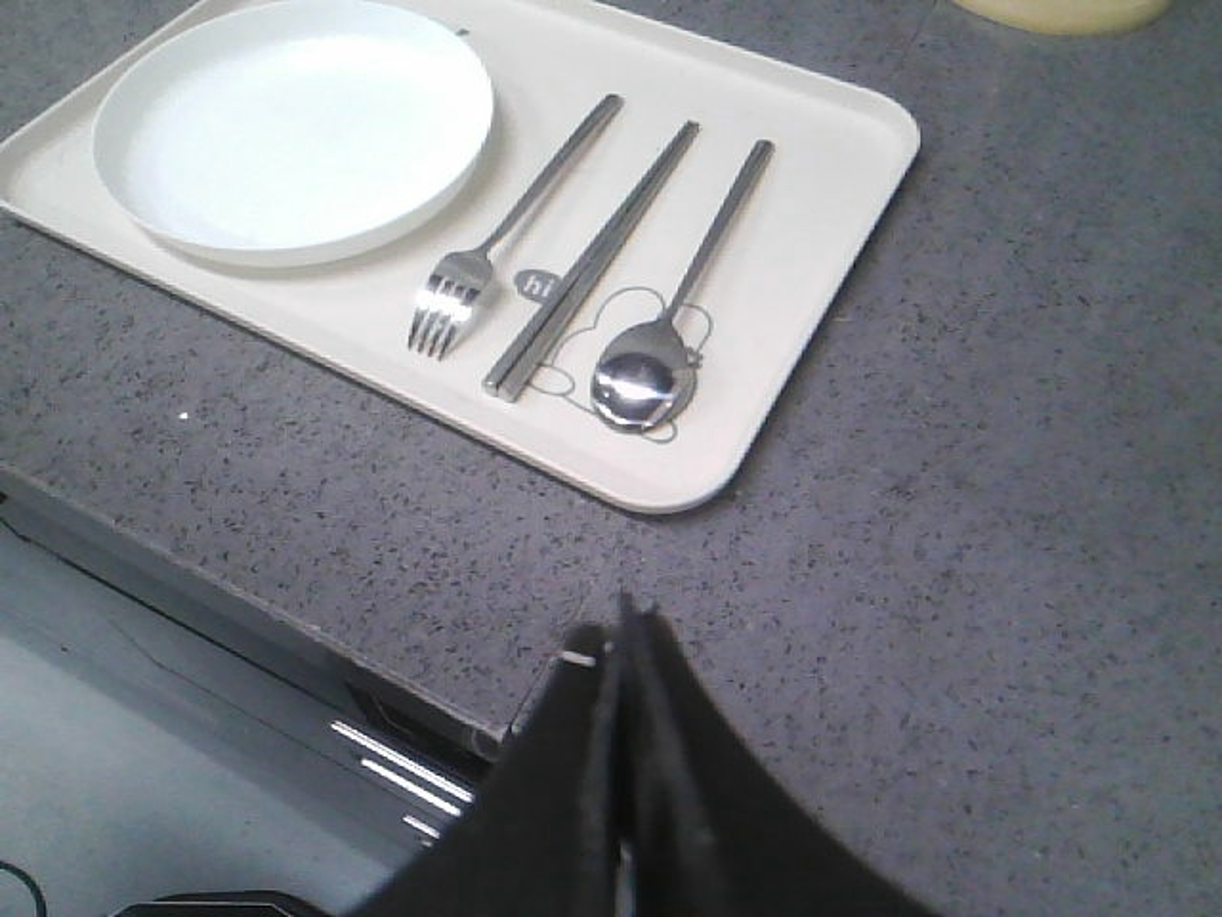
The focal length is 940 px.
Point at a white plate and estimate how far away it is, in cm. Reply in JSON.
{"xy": [294, 132], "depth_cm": 45.7}
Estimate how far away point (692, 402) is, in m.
0.37
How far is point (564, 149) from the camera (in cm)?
44.9
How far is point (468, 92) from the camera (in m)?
0.46
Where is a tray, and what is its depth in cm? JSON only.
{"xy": [554, 56], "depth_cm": 49.4}
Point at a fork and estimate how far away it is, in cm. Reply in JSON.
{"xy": [447, 297], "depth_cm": 38.4}
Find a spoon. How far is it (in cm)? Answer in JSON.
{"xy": [642, 383], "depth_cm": 37.5}
